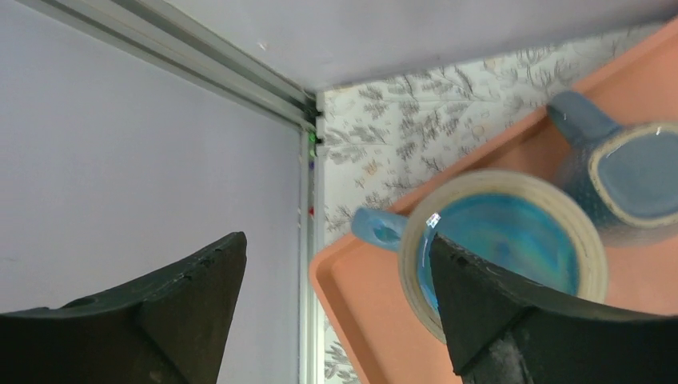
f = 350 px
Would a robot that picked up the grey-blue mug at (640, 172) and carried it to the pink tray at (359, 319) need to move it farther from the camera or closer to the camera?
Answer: farther
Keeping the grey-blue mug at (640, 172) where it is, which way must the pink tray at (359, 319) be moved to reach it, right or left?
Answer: right
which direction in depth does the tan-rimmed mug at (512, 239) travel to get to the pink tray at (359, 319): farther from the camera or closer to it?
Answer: farther
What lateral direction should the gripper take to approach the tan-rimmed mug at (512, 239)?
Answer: right
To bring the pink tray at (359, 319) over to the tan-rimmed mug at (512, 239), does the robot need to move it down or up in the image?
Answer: up
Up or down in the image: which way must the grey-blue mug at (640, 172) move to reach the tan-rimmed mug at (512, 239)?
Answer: down
